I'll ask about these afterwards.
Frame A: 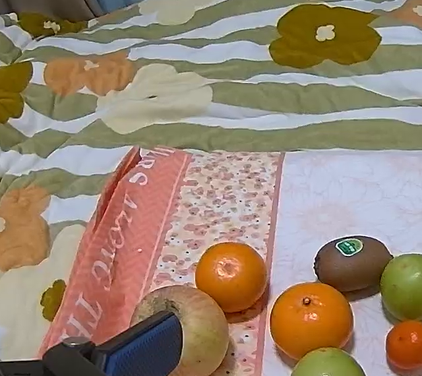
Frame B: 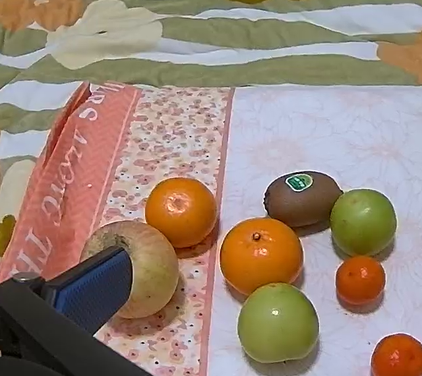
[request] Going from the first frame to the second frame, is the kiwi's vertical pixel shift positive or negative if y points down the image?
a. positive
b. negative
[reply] b.
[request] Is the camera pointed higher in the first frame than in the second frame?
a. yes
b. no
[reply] a.
